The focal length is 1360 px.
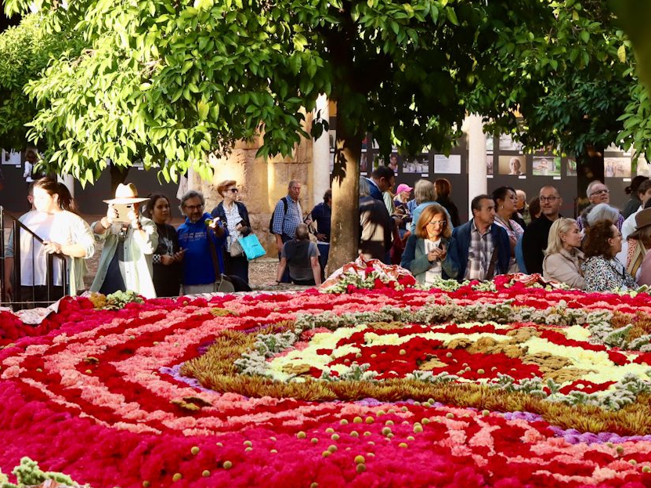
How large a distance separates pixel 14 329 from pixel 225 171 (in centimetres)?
1521

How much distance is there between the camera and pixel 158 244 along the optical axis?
10.4 meters

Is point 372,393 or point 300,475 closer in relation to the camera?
point 300,475

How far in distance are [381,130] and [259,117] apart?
71.2 inches

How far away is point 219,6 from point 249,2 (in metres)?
0.36

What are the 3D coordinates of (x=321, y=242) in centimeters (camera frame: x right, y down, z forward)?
(-4, -2, 1525)

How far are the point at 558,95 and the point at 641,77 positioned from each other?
17661 millimetres

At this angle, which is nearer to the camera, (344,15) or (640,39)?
(640,39)

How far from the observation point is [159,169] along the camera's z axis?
1184 cm

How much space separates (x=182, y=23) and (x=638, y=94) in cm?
354

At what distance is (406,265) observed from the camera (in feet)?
32.8

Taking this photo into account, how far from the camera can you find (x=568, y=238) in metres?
8.28

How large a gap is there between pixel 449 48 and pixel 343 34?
36.3 inches

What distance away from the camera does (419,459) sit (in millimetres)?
3616

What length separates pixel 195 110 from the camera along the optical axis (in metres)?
10.1

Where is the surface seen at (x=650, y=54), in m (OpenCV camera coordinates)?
(0.28, -0.16, 1.18)

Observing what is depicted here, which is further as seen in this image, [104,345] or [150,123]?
[150,123]

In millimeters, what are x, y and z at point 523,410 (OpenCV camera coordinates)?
(645, 540, 4450)

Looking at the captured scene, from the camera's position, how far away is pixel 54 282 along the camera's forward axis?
9237 millimetres

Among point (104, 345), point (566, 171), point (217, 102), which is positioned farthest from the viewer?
point (566, 171)

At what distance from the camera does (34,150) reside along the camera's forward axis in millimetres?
25054

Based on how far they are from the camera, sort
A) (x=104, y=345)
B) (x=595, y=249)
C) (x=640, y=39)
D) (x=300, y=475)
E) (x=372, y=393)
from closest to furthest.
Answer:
(x=640, y=39)
(x=300, y=475)
(x=372, y=393)
(x=104, y=345)
(x=595, y=249)

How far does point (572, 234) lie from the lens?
825cm
